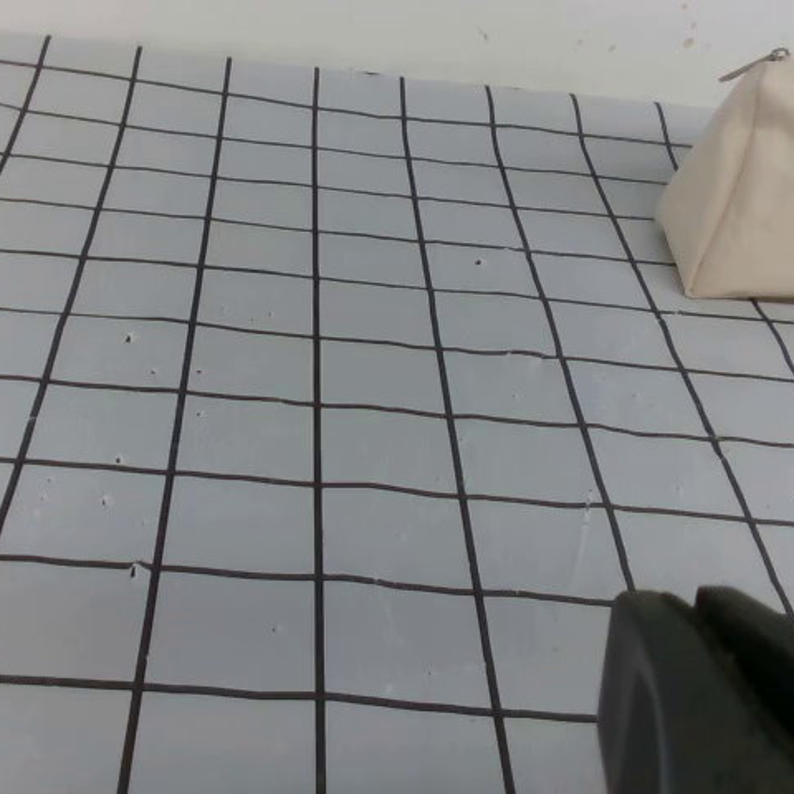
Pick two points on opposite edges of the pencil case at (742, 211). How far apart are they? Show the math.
Physical size ≈ 10.9 cm
Opposite edges: (742, 76), (742, 298)
Apparent size = 298 - 76 = 222 px
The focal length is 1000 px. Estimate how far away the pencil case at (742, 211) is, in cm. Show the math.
Depth = focal length * physical size / apparent size = 1000 * 10.9 / 222 = 49.1 cm
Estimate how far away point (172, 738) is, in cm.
31.0
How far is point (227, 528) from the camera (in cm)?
37.1
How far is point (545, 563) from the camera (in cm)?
37.7
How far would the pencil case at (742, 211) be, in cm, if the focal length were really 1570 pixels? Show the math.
Depth = focal length * physical size / apparent size = 1570 * 10.9 / 222 = 77.1 cm
